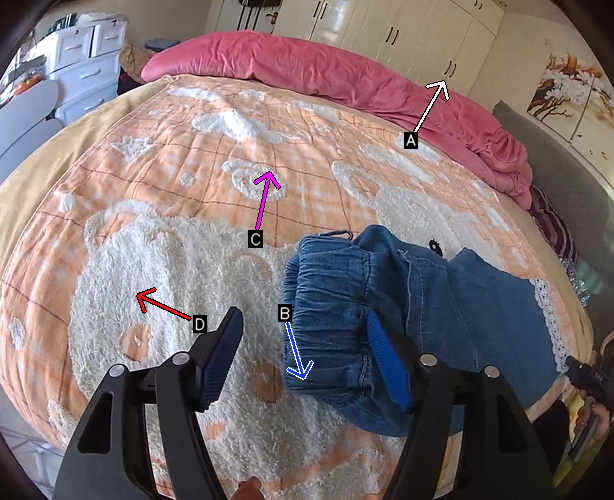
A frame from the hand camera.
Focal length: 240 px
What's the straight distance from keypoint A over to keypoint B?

315.1 centimeters

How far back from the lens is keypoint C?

25.8 centimeters

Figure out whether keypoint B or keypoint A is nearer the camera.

keypoint B

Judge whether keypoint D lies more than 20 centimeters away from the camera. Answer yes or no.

no

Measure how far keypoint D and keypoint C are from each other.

19.1 centimeters

